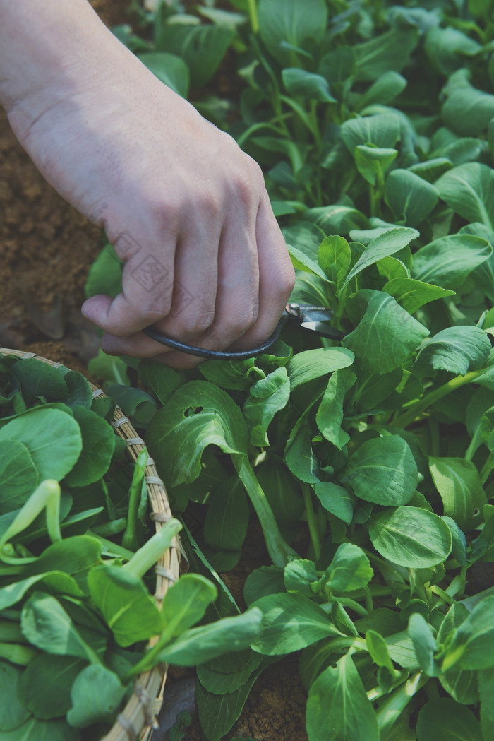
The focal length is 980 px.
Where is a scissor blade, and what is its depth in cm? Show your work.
Position in the image: (323, 330)
Endpoints: (301, 323), (344, 335)
Span in pixels = sqrt((344 - 301)**2 + (335 - 323)**2) = 45 px
True span ~ 3.0 cm
Distance from the camera = focal length * true span / span in pixels = 980 * 3.0 / 45 = 65.3 cm
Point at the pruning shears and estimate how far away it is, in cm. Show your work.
Position in the image: (288, 316)
Endpoints: (148, 335), (332, 319)
Span in pixels = sqrt((332 - 148)**2 + (335 - 319)**2) = 185 px
True span ~ 12.5 cm
Distance from the camera = focal length * true span / span in pixels = 980 * 12.5 / 185 = 66.2 cm
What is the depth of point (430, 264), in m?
0.686
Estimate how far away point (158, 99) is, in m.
0.595
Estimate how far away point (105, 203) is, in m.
0.571
